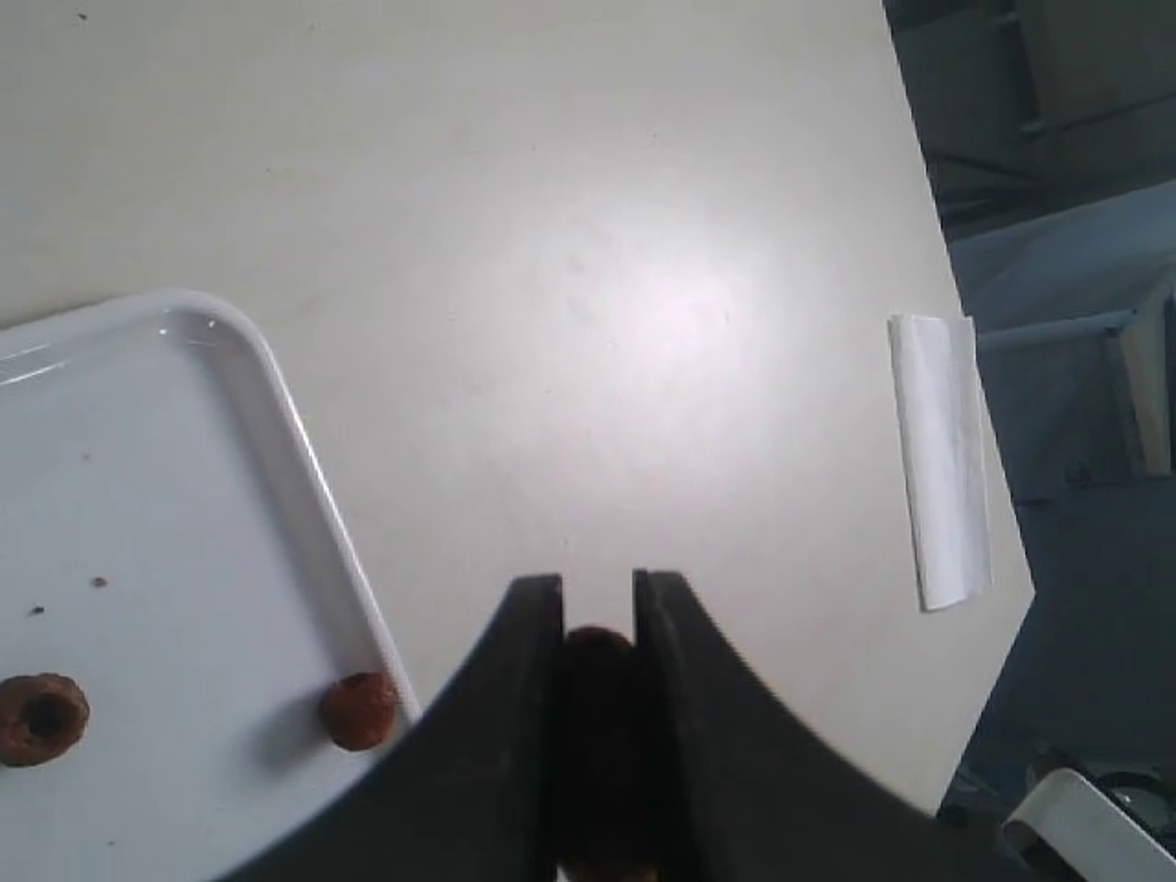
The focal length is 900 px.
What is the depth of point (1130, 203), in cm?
206.7
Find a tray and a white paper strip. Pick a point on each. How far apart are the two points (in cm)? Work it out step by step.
Tray: pixel (173, 533), depth ≈ 28.5 cm
White paper strip: pixel (932, 350), depth ≈ 77.4 cm
Offset in the image plane ≈ 43.2 cm
Depth offset = 77.4 - 28.5 = 48.9 cm
Straight-line distance = √(offset in the image plane² + depth offset²) = √(43.2² + 48.9²) = 65.2 cm
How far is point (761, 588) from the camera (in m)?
0.542
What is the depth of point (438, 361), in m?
0.377
